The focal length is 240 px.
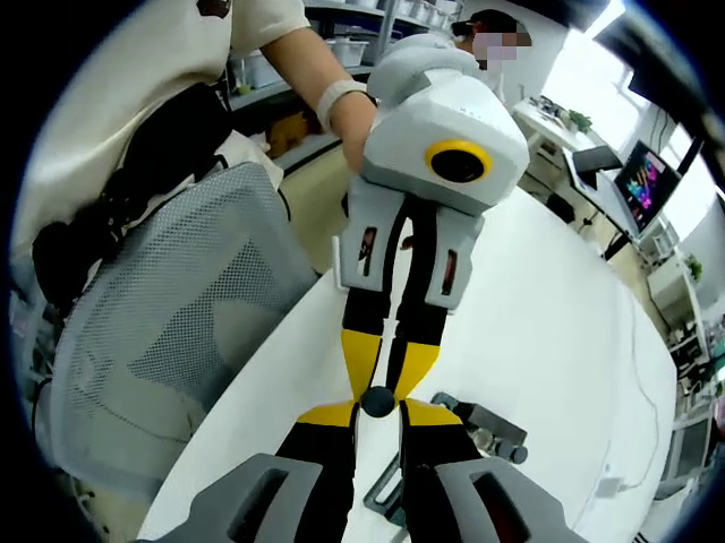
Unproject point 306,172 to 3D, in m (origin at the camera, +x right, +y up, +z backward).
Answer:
(-0.484, 0.823, -1.536)

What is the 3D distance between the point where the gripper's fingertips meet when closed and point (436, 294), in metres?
0.065

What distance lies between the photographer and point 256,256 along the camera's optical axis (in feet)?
0.762

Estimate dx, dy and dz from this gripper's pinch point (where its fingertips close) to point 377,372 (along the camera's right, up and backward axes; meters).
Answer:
(0.000, -0.028, -0.116)

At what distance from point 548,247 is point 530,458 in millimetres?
380

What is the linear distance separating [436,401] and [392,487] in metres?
0.106

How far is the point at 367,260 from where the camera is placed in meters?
0.124

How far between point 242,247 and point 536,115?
2298mm

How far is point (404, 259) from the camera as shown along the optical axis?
31.4 centimetres

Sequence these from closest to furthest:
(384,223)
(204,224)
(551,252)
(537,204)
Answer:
(384,223)
(204,224)
(551,252)
(537,204)

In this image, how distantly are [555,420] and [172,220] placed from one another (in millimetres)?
502

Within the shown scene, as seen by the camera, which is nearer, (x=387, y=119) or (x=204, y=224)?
(x=387, y=119)

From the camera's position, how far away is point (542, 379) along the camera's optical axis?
0.254 m

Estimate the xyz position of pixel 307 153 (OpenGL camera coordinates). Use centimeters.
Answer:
(-45.4, 91.8, -141.7)

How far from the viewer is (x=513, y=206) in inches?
16.58

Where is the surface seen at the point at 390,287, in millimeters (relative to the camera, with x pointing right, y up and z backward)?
(9, 0, -131)

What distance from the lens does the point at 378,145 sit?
0.092m

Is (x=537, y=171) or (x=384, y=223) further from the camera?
(x=537, y=171)

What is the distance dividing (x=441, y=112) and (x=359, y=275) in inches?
3.33

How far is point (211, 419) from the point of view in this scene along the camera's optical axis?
0.187 metres

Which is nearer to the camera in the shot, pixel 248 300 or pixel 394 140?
pixel 394 140

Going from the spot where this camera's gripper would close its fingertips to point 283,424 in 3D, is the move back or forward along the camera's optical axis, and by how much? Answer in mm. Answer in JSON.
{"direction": "forward", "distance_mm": 76}

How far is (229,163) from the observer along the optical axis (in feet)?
0.602

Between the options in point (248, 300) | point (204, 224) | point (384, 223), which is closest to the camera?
point (384, 223)

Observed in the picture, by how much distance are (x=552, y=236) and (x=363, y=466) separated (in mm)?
525

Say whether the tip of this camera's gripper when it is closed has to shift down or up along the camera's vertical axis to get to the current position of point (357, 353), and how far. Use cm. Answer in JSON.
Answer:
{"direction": "up", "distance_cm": 2.7}

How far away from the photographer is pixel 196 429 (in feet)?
0.633
